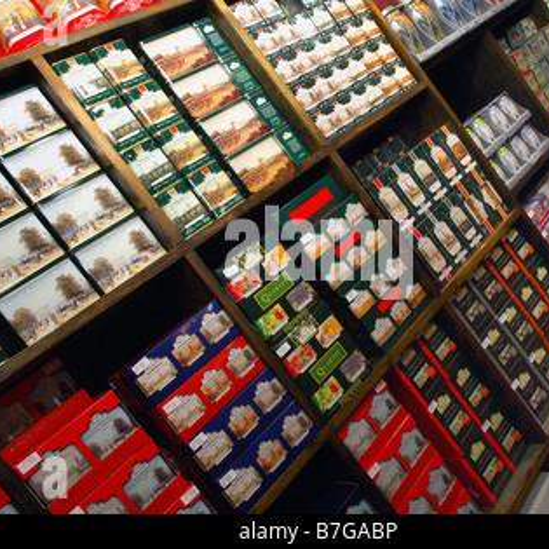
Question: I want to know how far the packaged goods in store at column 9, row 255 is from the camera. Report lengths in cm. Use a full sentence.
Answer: Along the camera's viewing axis, the packaged goods in store at column 9, row 255 is 111.6 cm out.

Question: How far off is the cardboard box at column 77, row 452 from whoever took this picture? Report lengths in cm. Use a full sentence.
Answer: Relative to the camera, the cardboard box at column 77, row 452 sits at a depth of 110.0 cm.

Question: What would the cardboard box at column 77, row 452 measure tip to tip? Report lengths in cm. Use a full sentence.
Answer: Based on the photo, the length of the cardboard box at column 77, row 452 is estimated at 17.7 cm.

